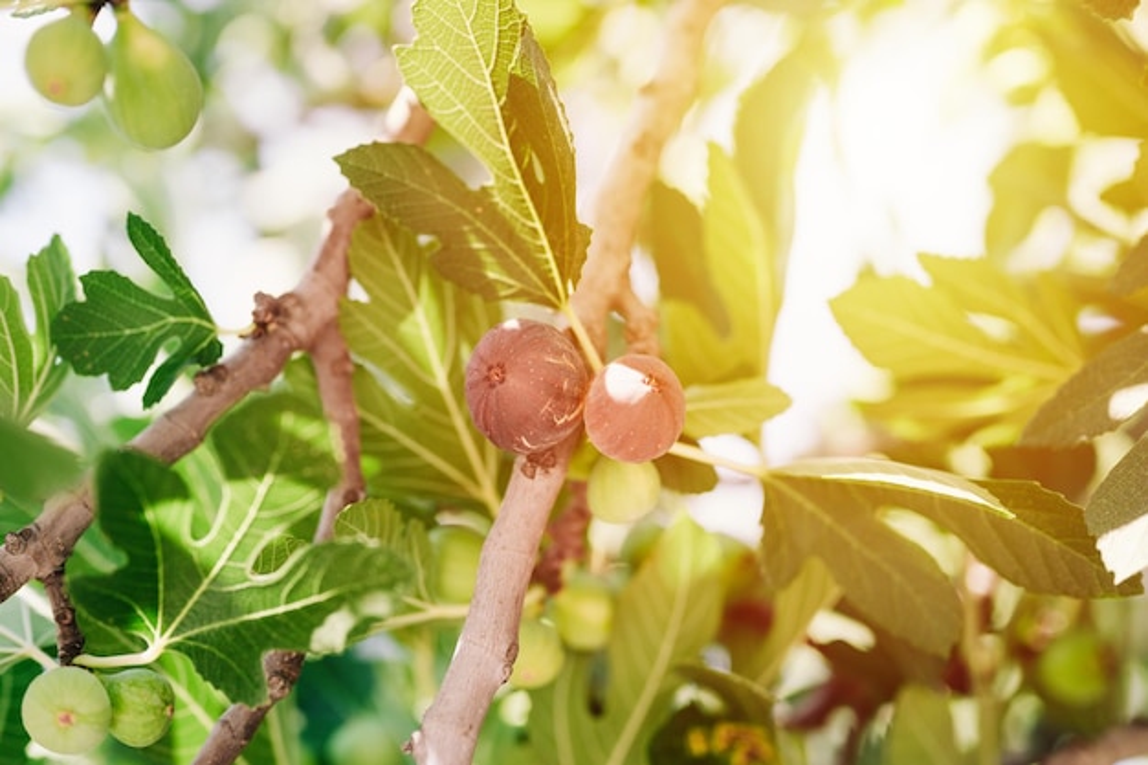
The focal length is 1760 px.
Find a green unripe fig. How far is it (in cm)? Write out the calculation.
Position in the image: (151, 85)
Opposite edges: (121, 6), (171, 145)
Size in the image = sqrt((171 - 121)**2 + (145 - 6)**2) = 148 px
Physical size ~ 5.3 cm
Distance from the camera = focal length * physical size / size in the image = 1760 * 5.3 / 148 = 63.0 cm
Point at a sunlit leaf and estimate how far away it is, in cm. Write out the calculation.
Position in the image: (978, 518)
Opposite edges: (787, 466), (1121, 591)
Size in the image = sqrt((1121 - 787)**2 + (591 - 466)**2) = 357 px
Physical size ~ 11.7 cm
Distance from the camera = focal length * physical size / size in the image = 1760 * 11.7 / 357 = 57.7 cm
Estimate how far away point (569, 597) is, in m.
0.747
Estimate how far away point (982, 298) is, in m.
0.740
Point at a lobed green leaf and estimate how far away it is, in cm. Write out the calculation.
Position in the image: (226, 549)
Opposite edges: (72, 589), (395, 553)
Size in the image = sqrt((395 - 72)**2 + (589 - 553)**2) = 325 px
Physical size ~ 10.0 cm
Distance from the camera = focal length * physical size / size in the image = 1760 * 10.0 / 325 = 54.2 cm
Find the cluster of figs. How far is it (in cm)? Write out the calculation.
Position in the image: (569, 400)
Opposite edges: (474, 353), (661, 455)
Size in the image = sqrt((661 - 474)**2 + (455 - 353)**2) = 213 px
Physical size ~ 6.8 cm
Distance from the camera = focal length * physical size / size in the image = 1760 * 6.8 / 213 = 56.2 cm
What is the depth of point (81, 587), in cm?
53.1
